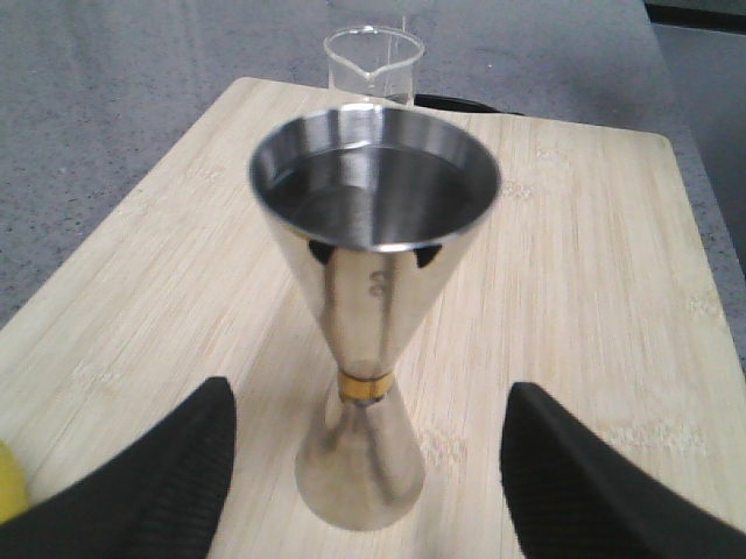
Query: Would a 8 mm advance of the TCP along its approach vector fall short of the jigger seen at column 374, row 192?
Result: yes
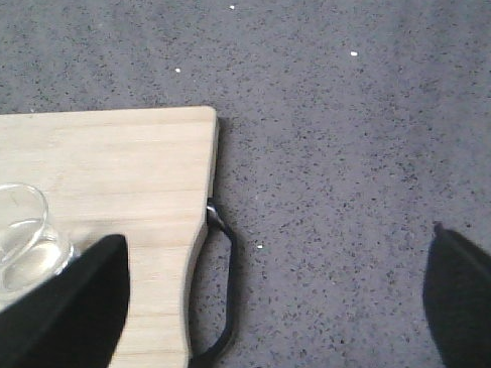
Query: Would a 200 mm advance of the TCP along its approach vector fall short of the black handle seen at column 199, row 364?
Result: no
